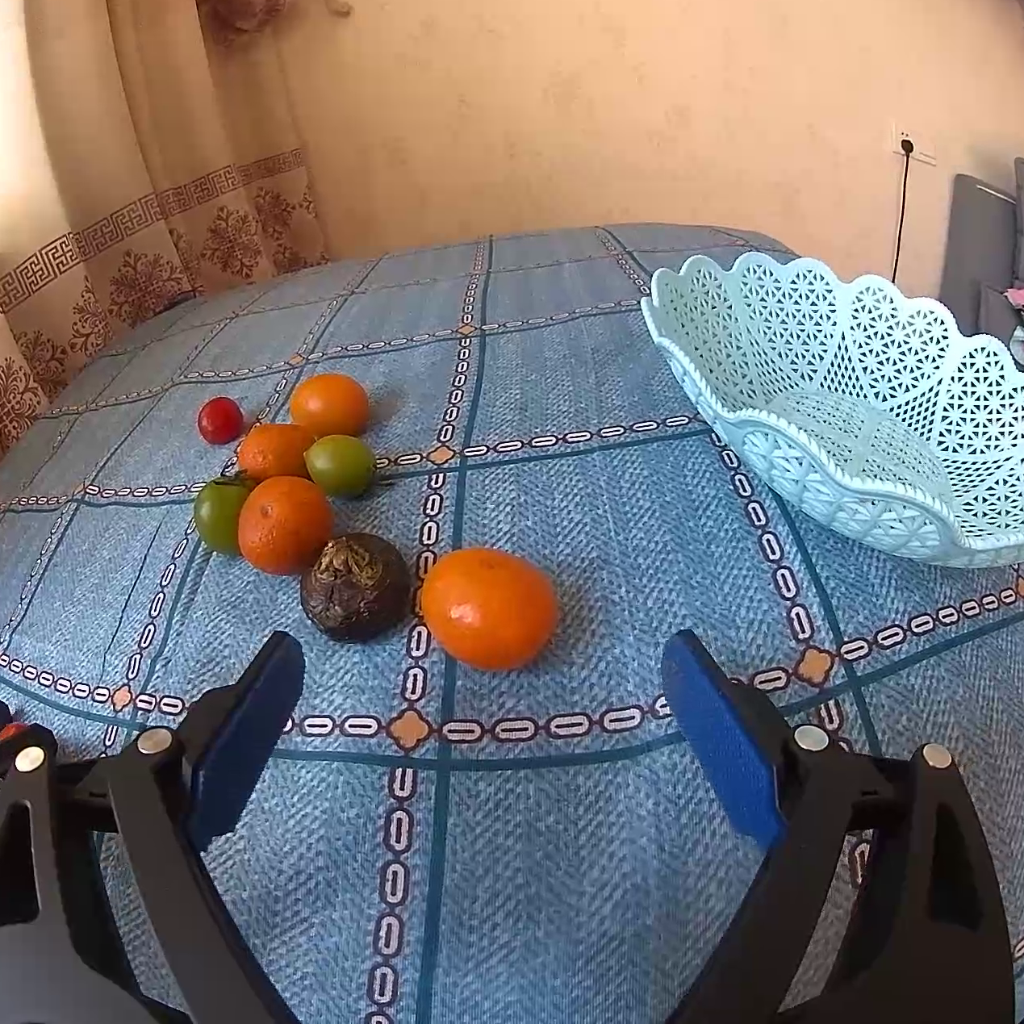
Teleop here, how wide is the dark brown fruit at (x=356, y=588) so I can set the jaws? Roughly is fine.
0.04 m
